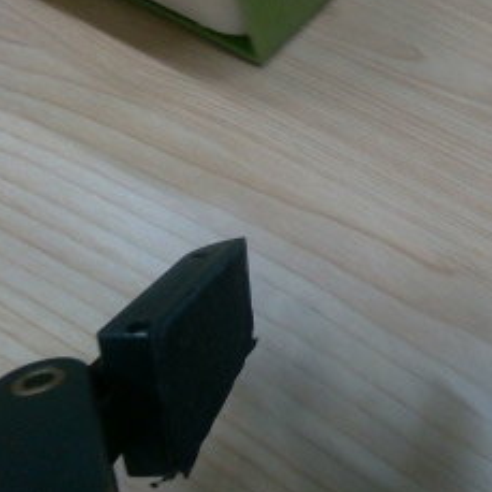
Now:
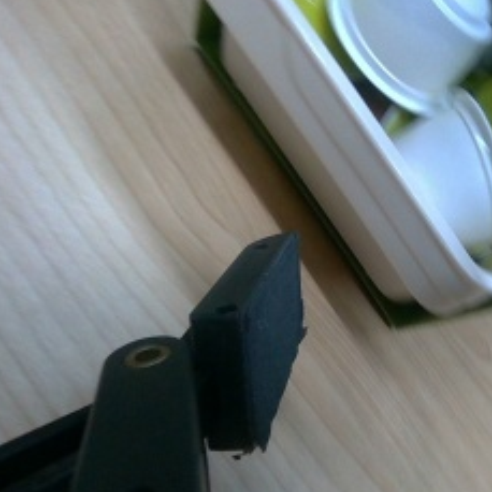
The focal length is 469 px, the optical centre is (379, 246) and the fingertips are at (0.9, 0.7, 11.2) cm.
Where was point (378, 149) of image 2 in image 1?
out of view
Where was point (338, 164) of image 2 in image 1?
out of view
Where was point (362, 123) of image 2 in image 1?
out of view
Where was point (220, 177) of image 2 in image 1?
[7, 7]
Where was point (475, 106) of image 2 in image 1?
out of view
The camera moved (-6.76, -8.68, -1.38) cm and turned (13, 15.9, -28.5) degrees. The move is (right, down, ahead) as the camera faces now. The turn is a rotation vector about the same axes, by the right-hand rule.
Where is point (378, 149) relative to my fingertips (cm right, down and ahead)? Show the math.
In image 1: out of view, so can't triangulate
Depth by eye ≈ 12.0 cm
Right of the camera = (x − centre x) × depth ÷ focal length = (378 − 379) × 12.0 ÷ 469 = 0.0 cm
Down from the camera = (y − centre y) × depth ÷ focal length = (149 − 246) × 12.0 ÷ 469 = -2.5 cm
Offset = (right, down, depth) − fingertips = (0.0, -2.5, 12.0) − (0.9, 0.7, 11.2) = (-0.9, -3.2, 0.8) cm
Is that point where the fingertips would close? no
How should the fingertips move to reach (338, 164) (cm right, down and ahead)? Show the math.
In image 1: out of view, so can't triangulate
Depth by eye ≈ 12.9 cm
Right of the camera = (x − centre x) × depth ÷ focal length = (338 − 379) × 12.9 ÷ 469 = -1.1 cm
Down from the camera = (y − centre y) × depth ÷ focal length = (164 − 246) × 12.9 ÷ 469 = -2.3 cm
Offset = (right, down, depth) − fingertips = (-1.1, -2.3, 12.9) − (0.9, 0.7, 11.2) = (-2.0, -3.0, 1.7) cm
Is that point where the fingertips would close? no
